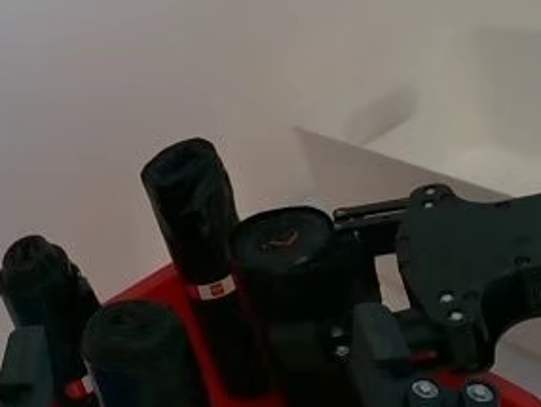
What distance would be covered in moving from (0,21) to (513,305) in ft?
1.15

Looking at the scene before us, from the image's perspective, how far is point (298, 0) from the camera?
23.65 inches

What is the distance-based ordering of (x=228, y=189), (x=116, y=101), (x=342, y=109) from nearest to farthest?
(x=228, y=189) → (x=116, y=101) → (x=342, y=109)

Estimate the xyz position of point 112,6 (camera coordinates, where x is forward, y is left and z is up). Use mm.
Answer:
(509, 111, 138)

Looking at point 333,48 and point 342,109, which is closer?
point 342,109

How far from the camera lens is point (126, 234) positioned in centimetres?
57.2

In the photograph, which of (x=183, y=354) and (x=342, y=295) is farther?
(x=342, y=295)

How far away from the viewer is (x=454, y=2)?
70.2 centimetres

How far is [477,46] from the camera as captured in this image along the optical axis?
610 mm

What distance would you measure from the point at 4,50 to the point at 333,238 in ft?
0.91

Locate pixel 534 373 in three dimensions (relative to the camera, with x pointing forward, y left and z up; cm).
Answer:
(45.1, -14.3, -9.1)

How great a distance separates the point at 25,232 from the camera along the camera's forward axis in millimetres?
522

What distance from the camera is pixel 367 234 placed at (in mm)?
333

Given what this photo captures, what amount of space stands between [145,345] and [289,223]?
0.280ft

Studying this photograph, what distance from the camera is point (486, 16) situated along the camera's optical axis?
0.73 meters

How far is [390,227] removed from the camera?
0.33 m

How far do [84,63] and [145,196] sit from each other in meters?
0.12

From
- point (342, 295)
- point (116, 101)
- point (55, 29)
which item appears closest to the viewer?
point (342, 295)

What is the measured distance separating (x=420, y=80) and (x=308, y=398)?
1.121ft

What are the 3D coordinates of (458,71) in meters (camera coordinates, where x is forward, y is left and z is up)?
(0.624, -0.152, 0.108)

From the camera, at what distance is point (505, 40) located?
587 mm

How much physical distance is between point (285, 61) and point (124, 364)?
0.38 meters

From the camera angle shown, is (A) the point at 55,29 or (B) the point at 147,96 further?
(B) the point at 147,96
